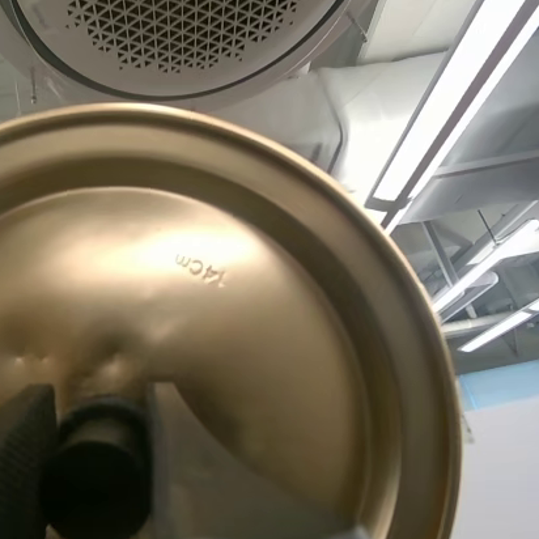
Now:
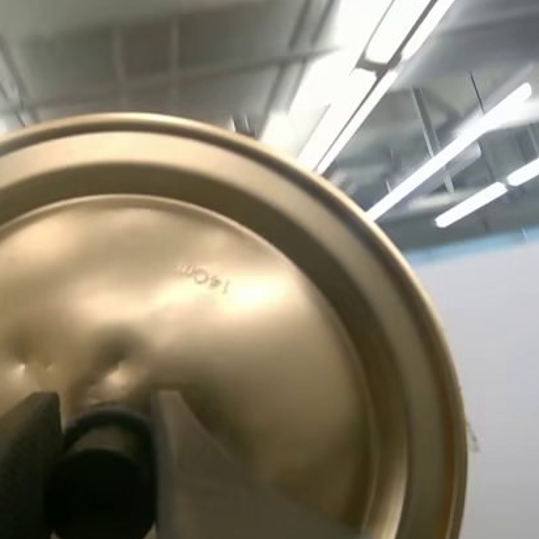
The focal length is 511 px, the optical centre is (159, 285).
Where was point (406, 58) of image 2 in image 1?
[412, 196]
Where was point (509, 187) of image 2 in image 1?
[532, 312]
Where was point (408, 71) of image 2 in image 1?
[416, 207]
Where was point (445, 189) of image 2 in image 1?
[467, 315]
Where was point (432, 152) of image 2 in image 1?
[449, 280]
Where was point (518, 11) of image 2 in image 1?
[513, 155]
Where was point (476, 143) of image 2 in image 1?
[493, 270]
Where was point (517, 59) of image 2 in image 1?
[521, 197]
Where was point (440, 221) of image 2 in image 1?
[464, 347]
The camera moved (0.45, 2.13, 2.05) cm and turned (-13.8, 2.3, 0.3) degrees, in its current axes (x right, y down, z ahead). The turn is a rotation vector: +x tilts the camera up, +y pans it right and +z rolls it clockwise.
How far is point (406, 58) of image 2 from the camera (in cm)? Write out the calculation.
Match in image 1: (412, 196)
Lens distortion: small
Corrected for the turn = (412, 196) rotated by (13.8, -2.3, -0.3) degrees = (404, 63)
Disparity in y = 63 − 58 = 5 px, too small to triangulate
Estimated depth ≈ 201.4 cm
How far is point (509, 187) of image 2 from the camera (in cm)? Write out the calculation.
Match in image 1: (532, 312)
Lens distortion: too large to triangulate
Estimated depth ≈ 398.3 cm
